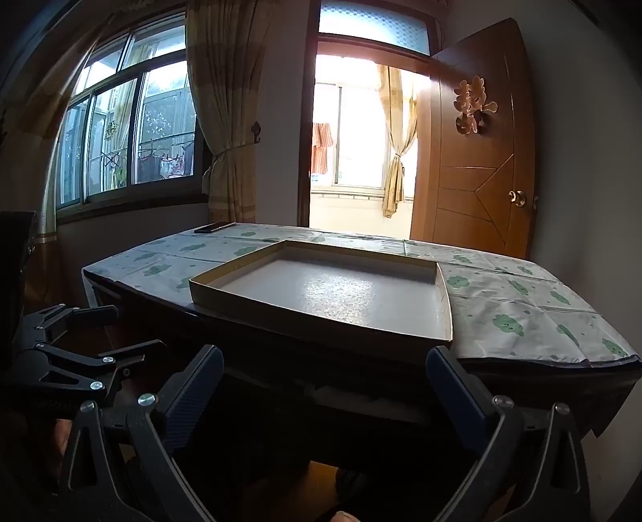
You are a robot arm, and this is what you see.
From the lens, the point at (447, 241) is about 1.33m away.
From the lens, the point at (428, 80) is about 1.17m away.
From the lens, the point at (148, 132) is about 1.08m away.
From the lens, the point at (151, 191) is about 1.16m away.
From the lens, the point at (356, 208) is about 2.92m away.
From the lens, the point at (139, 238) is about 1.17m away.
